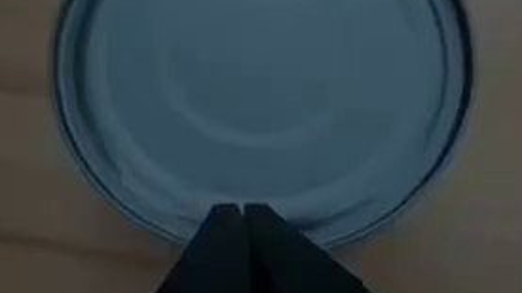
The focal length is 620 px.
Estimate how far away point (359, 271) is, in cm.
13.9
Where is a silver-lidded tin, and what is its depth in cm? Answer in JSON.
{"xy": [261, 59], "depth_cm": 12.5}
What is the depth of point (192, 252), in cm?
8.3
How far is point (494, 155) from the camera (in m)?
0.144
